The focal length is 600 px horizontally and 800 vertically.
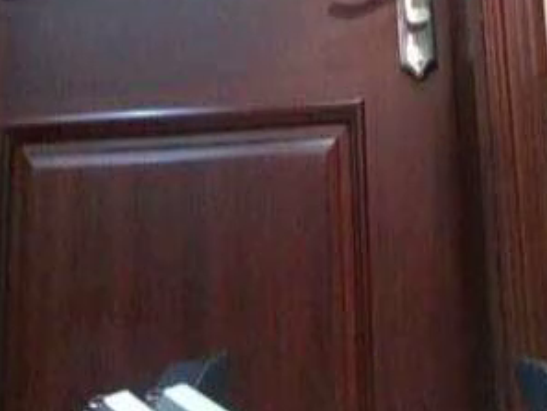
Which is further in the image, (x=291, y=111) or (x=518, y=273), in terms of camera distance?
(x=291, y=111)

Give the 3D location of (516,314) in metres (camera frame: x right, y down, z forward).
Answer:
(0.238, 0.079, 0.561)

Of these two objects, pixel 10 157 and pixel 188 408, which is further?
pixel 10 157

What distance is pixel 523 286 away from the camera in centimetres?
56.1

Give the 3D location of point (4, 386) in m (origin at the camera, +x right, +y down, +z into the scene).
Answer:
(-0.294, 0.150, 0.716)

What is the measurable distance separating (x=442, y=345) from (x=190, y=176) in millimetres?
327

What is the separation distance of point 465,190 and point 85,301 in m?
0.443

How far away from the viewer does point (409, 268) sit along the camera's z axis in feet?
2.224

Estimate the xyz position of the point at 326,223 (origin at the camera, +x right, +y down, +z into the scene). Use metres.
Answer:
(0.066, 0.015, 0.697)

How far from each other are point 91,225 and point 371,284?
329mm

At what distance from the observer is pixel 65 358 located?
71.3 centimetres

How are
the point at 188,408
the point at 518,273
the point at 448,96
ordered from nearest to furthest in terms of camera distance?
the point at 188,408 → the point at 518,273 → the point at 448,96

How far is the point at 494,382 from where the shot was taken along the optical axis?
0.580 m

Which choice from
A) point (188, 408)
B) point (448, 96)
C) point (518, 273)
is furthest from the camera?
point (448, 96)

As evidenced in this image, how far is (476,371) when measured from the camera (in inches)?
24.63

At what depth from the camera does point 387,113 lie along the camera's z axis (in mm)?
702

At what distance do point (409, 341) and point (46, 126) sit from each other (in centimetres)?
46.7

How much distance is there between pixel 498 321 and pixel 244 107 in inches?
13.50

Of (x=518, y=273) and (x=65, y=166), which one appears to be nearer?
(x=518, y=273)

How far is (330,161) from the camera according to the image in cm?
70.5

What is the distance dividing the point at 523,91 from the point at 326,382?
319mm

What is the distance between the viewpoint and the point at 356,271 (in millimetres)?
686

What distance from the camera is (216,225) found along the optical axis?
2.335 ft
